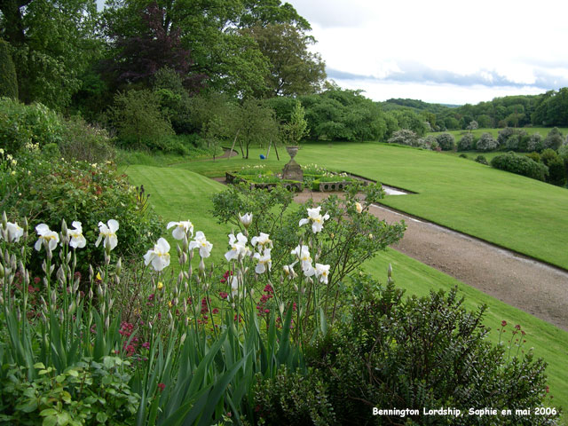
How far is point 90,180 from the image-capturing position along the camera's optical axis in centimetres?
742

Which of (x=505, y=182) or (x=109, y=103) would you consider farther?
(x=109, y=103)

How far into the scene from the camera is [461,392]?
2141 mm

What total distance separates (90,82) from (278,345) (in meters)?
33.9

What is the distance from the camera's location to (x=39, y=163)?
8.16 metres

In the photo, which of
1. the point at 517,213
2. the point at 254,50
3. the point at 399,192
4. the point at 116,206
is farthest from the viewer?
the point at 254,50

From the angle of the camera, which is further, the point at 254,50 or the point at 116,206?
the point at 254,50

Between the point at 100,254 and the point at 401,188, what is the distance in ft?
54.4

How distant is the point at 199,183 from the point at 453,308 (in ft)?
47.4

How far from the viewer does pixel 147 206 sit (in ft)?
28.4

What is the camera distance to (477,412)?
2033mm

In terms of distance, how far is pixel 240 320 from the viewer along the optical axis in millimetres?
3686

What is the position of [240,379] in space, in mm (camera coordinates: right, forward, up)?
(-240, 2479, -929)

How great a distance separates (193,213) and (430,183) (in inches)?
590

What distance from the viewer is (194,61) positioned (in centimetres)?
3469

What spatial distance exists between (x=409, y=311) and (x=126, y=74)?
32.8 m

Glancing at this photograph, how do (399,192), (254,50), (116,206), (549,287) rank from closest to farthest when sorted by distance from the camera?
(116,206)
(549,287)
(399,192)
(254,50)

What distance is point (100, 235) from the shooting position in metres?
2.46

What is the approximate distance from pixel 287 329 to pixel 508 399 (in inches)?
47.6

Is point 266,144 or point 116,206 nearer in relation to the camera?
point 116,206

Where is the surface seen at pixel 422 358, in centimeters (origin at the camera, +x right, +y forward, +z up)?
(73, 232, -76)

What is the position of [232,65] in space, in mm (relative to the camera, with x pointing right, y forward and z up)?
(-4060, 35312, 11755)

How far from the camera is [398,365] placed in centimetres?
232
